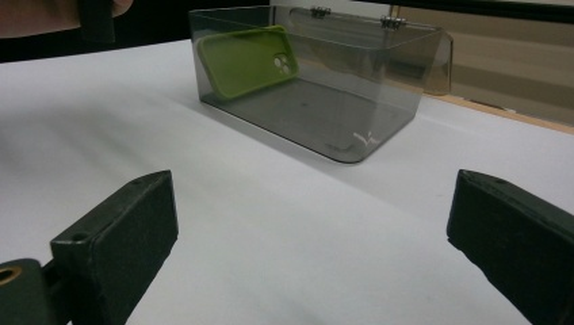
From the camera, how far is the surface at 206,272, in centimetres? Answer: About 16.3 centimetres.
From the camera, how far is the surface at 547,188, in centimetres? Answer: About 24.3 centimetres.
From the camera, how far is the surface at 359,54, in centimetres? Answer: About 20.9 centimetres.
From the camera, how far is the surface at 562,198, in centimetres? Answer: About 23.3 centimetres.
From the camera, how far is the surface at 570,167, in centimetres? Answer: About 27.3 centimetres.
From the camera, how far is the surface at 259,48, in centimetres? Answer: About 26.0 centimetres.
